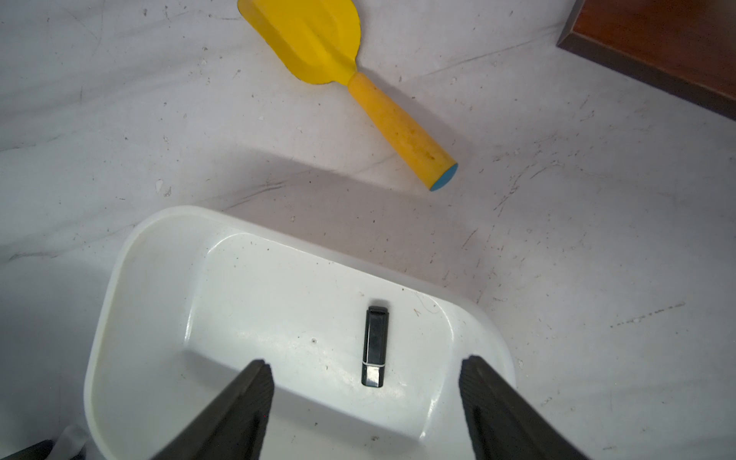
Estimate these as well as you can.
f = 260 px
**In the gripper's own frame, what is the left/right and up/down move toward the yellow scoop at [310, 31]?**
It's 0.044 meters to the left and 0.125 meters up.

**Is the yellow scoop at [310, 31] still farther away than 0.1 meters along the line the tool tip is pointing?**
yep

